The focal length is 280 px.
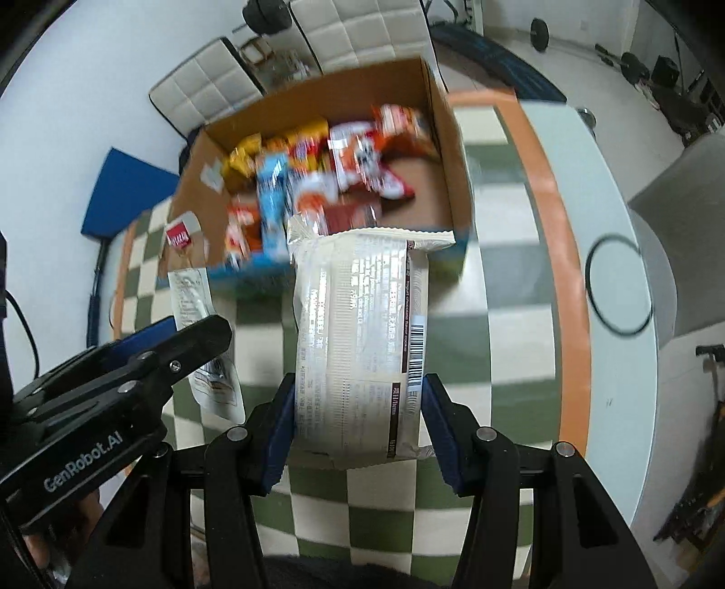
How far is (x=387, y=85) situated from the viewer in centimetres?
28.4

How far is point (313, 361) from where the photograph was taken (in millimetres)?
105

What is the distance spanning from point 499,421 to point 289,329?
272 mm

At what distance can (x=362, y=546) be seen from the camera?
267 millimetres

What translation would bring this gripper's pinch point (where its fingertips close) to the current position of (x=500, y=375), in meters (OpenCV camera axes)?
(0.148, 0.037, 0.139)

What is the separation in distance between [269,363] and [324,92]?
1.223 ft

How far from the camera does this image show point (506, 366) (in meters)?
0.268

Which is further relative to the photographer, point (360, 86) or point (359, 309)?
point (360, 86)

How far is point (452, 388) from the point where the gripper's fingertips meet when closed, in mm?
186

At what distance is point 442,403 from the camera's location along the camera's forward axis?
0.303 feet

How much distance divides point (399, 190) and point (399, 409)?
10.69 inches

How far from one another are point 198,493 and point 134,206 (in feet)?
2.675

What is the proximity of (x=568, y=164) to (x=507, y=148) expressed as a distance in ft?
0.322

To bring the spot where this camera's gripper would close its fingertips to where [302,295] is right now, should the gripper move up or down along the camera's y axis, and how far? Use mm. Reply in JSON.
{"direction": "up", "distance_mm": 41}

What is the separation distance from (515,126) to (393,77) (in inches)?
7.58

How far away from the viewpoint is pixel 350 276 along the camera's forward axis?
0.107 meters

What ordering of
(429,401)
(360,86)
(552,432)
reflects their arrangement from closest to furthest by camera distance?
1. (429,401)
2. (552,432)
3. (360,86)

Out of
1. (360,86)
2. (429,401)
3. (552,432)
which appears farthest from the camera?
(360,86)

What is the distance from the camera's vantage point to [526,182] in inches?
11.44

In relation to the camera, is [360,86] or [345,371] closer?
[345,371]

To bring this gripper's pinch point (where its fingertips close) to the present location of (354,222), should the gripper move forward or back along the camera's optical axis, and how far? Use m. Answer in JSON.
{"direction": "forward", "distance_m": 0.175}

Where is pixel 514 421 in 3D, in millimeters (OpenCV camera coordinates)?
(168, 125, 255)

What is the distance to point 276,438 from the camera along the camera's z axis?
79mm

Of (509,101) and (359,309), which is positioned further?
(509,101)

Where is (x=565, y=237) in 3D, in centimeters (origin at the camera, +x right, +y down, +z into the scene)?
(25.0, -8.6, 26.8)

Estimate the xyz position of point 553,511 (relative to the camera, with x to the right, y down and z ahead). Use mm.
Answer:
(50, 53, 45)

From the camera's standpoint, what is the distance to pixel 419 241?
0.354 ft
